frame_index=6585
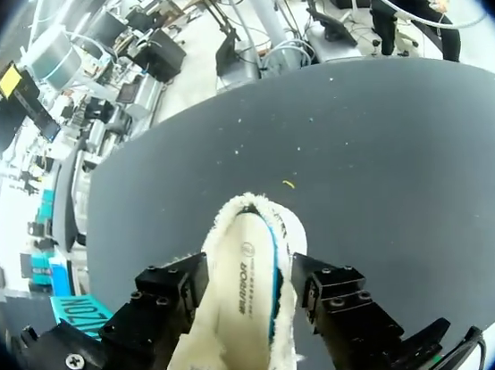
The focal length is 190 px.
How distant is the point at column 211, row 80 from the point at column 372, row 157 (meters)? approximately 1.600 m
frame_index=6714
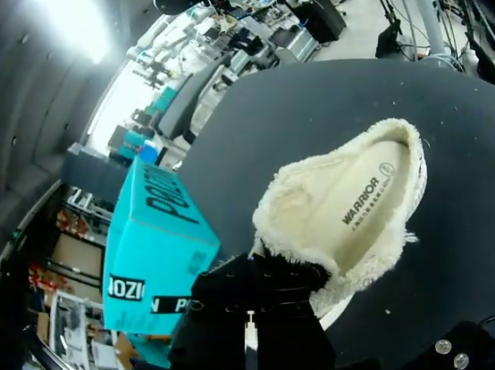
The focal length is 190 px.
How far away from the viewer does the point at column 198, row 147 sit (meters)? approximately 0.571 m
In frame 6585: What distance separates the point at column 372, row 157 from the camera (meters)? approximately 0.151 m
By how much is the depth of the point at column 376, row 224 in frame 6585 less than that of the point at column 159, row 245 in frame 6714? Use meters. 0.100 m
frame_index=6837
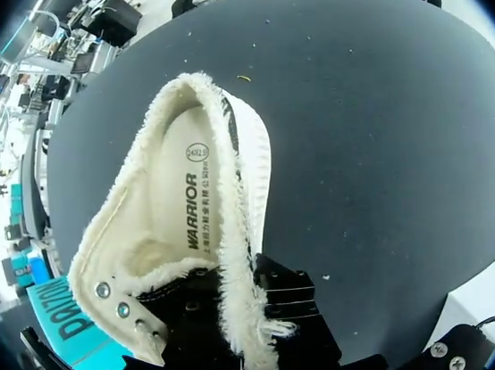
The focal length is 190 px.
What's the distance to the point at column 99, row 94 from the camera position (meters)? approximately 0.207 m
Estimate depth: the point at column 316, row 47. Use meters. approximately 0.122 m
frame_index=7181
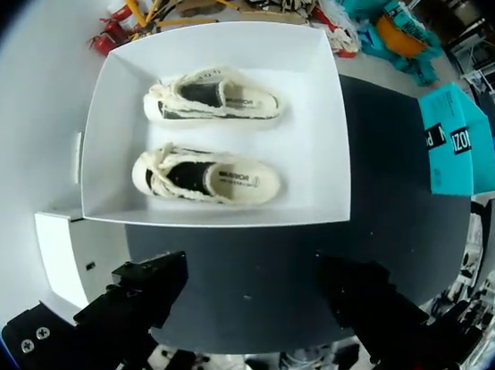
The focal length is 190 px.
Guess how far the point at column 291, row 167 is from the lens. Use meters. approximately 0.342 m
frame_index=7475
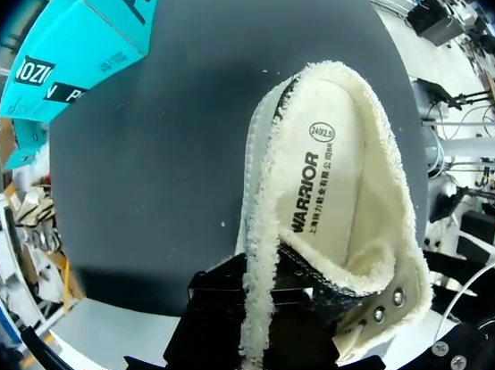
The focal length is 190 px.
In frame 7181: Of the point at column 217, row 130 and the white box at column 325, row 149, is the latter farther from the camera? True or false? false
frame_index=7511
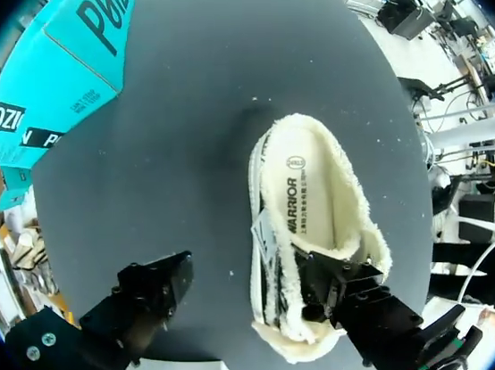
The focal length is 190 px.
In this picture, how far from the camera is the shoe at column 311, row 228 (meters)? approximately 0.163 m
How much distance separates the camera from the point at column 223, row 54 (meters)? approximately 0.190 m
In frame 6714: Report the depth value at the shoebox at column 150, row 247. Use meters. approximately 0.230 m
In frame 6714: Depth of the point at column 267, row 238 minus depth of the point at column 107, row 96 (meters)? approximately -3.296 m
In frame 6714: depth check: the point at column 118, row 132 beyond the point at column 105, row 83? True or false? false
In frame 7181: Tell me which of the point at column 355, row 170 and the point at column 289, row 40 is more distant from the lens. the point at column 355, row 170
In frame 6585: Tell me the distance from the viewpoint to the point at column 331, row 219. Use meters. approximately 0.157 m
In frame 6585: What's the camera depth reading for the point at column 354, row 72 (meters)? approximately 0.174 m
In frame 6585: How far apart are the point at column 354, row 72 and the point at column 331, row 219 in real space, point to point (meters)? approximately 0.179 m
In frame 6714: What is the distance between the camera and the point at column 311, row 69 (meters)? approximately 0.322 m
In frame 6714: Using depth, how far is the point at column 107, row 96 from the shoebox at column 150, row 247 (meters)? approximately 5.192 m
